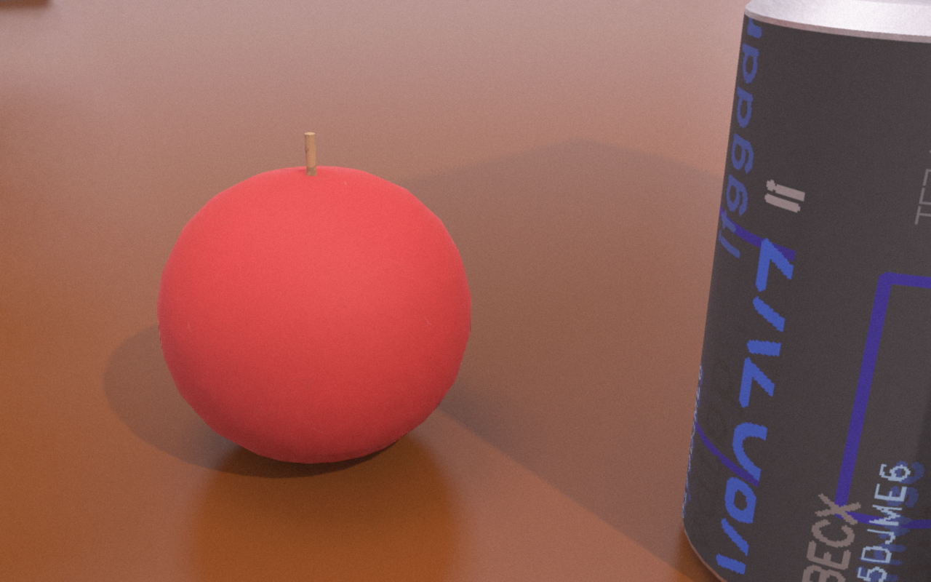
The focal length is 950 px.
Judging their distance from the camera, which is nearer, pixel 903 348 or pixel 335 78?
pixel 903 348

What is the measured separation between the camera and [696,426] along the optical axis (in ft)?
0.675

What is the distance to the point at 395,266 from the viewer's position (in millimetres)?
215

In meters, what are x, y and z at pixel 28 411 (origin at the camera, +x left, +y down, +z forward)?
(0.124, 0.034, 0.268)

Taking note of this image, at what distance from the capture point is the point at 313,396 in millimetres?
211

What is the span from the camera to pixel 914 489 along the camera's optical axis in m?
0.171

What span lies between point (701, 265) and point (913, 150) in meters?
0.237

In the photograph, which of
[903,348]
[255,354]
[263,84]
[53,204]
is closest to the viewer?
[903,348]

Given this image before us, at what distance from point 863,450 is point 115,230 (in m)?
0.335

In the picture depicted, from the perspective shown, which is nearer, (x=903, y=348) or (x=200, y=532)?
(x=903, y=348)

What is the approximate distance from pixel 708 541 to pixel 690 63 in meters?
0.728

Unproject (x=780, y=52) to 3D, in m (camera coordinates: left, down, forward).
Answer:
(-0.054, -0.041, 0.162)

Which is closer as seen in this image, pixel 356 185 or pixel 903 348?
pixel 903 348

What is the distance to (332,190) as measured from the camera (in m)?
0.223

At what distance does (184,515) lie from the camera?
0.736ft

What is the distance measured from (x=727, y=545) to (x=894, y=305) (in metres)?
0.065

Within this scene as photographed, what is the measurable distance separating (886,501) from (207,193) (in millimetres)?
367

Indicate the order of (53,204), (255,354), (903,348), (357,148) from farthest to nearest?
(357,148)
(53,204)
(255,354)
(903,348)

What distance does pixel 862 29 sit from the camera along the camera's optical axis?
0.148m

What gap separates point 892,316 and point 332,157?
0.409 metres

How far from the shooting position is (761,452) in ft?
0.599

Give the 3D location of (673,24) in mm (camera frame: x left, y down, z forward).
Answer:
(-251, -321, 1138)

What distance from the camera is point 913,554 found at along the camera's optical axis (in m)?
0.176
